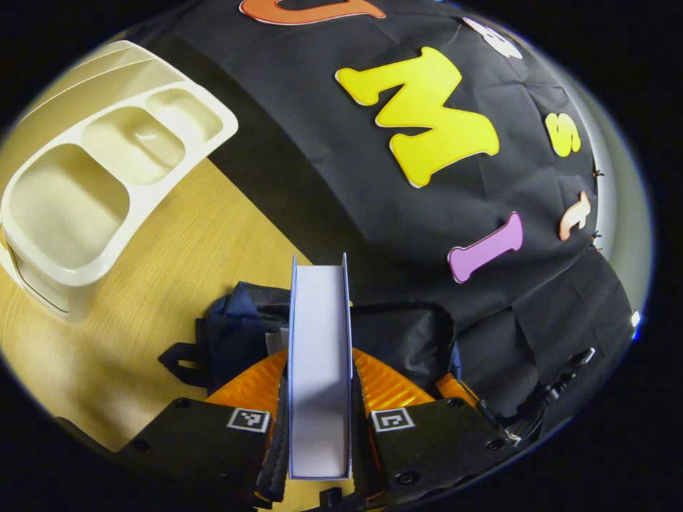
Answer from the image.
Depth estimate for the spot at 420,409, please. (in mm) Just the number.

63

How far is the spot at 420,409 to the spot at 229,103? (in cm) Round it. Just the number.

56

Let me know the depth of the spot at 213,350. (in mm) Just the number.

207

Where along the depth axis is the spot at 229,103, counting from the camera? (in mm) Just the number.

318

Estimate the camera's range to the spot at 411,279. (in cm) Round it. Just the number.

65

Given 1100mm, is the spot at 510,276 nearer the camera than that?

Yes.

